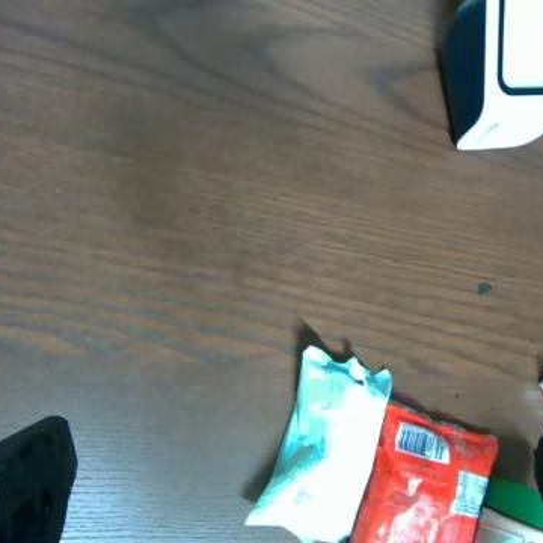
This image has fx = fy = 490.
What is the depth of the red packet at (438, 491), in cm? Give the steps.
Physical size ≈ 8.7 cm
Edges: (373, 473), (481, 503)
Size in the image = √((481 - 373)² + (503 - 473)²) = 112 px
Depth = focal length × physical size / size in the image = 490 × 8.7 / 112 = 38.1 cm
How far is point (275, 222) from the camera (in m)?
0.38
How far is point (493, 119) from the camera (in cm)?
39.2
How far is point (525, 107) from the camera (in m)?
0.38
